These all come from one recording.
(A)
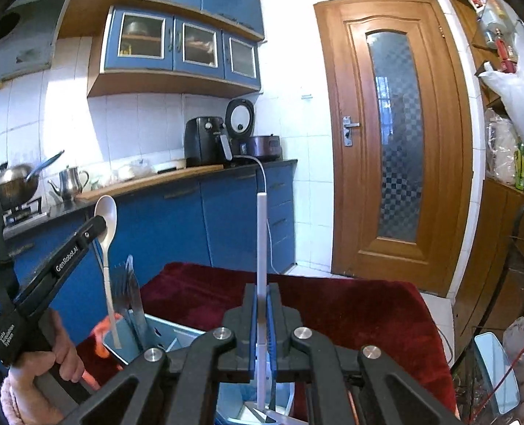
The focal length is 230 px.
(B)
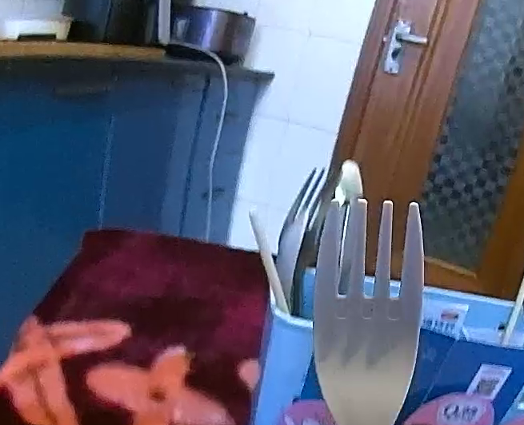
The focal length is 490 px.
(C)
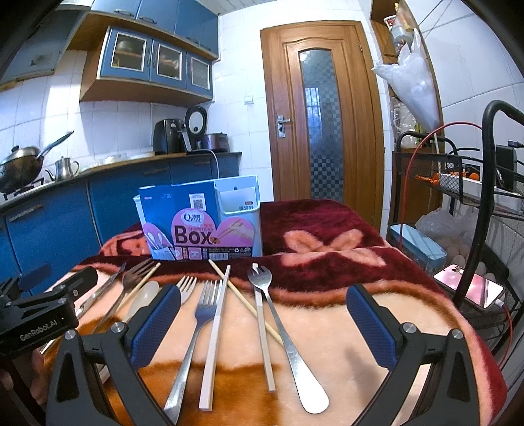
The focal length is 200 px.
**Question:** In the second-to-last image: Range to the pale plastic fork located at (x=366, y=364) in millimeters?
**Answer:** 111 mm

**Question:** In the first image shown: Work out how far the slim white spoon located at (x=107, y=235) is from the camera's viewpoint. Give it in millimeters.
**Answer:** 207 mm

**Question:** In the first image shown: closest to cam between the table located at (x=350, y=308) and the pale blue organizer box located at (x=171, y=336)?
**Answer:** The pale blue organizer box

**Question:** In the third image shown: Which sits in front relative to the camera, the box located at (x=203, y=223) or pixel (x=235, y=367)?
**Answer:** Pixel (x=235, y=367)

